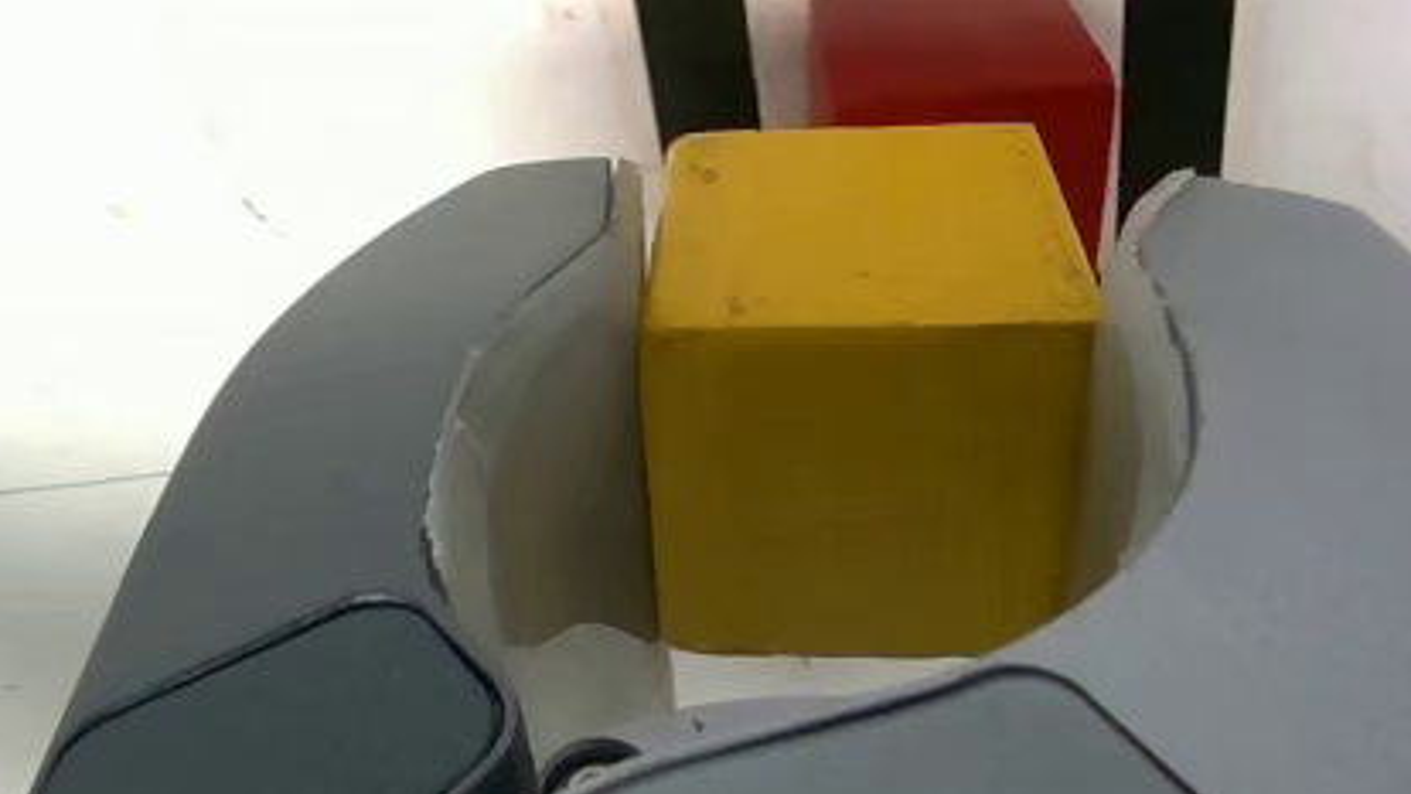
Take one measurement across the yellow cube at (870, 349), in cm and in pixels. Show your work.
True size: about 5.3 cm
Endpoints: (870, 127), (870, 652)
Size in pixels = 652 - 127 = 525 px
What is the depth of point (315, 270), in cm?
25.1
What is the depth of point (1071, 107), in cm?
18.4
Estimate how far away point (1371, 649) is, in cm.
6.2
